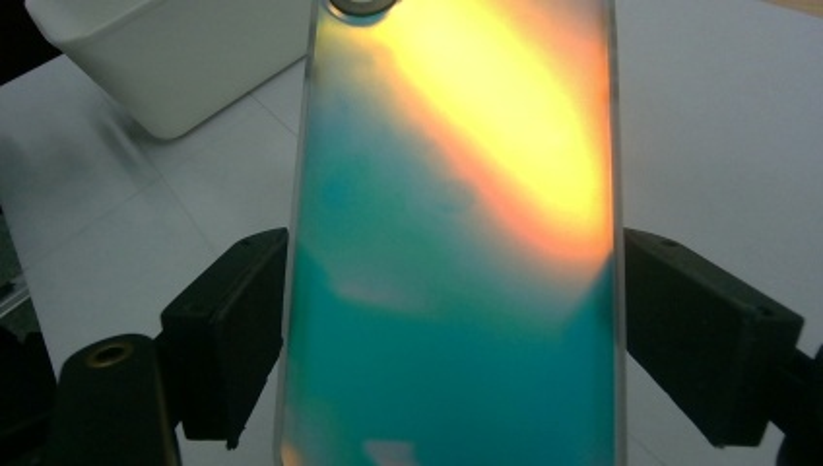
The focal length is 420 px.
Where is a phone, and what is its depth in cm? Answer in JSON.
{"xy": [457, 243], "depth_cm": 8.0}
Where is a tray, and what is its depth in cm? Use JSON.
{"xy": [165, 59], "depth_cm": 27.8}
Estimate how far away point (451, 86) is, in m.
0.083
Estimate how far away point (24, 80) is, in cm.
41.5
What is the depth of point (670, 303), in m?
0.073
